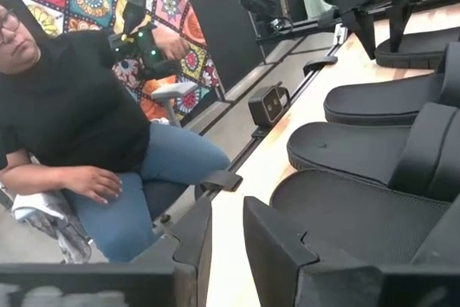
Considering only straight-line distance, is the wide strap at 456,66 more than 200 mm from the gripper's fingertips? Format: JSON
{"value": true}
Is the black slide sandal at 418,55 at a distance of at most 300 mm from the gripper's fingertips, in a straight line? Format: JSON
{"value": false}
